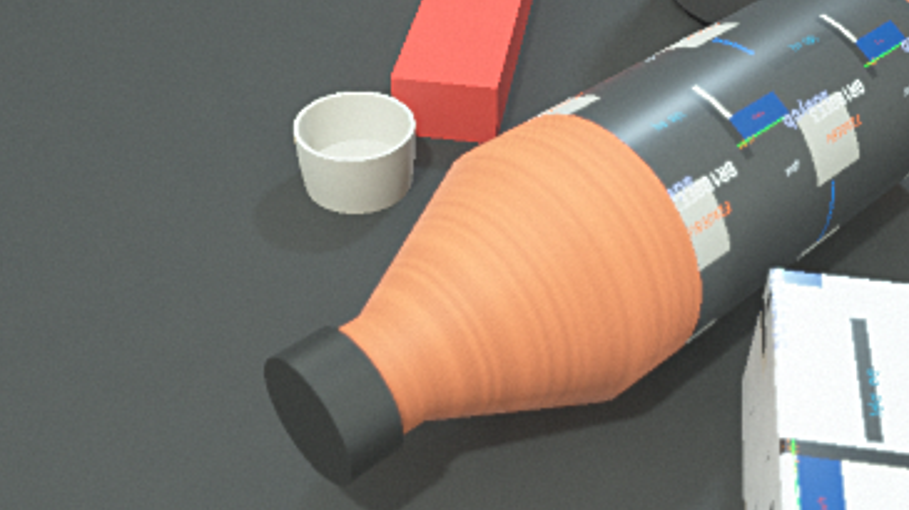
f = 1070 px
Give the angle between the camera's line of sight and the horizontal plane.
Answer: 42°
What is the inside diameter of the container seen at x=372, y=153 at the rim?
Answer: 33 millimetres
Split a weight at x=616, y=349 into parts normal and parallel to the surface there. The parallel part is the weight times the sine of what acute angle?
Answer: 84°
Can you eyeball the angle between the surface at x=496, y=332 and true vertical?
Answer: 34°
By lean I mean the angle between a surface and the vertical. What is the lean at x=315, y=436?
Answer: 0°
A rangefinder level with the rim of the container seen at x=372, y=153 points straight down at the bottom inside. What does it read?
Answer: 17 millimetres
